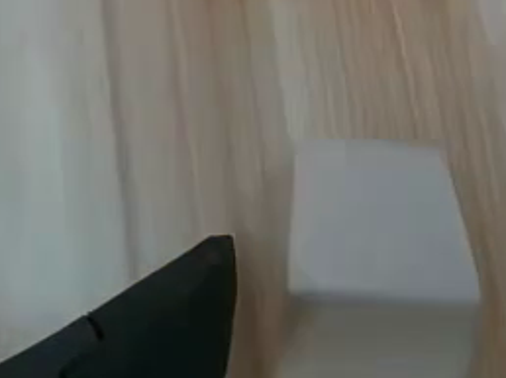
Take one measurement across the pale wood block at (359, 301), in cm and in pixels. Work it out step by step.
Real span ≈ 3.5 cm
Edges: (289, 295), (477, 313)
Apparent span = √((477 - 289)² + (313 - 295)²) = 189 px
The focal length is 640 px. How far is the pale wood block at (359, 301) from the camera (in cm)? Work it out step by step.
Distance from the camera = focal length × real span / apparent span = 640 × 3.5 / 189 = 11.9 cm
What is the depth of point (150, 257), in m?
0.120
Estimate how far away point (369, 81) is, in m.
0.131
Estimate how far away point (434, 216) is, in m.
0.121
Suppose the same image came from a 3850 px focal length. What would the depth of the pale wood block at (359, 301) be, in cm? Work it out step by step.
Distance from the camera = focal length × real span / apparent span = 3850 × 3.5 / 189 = 71.3 cm
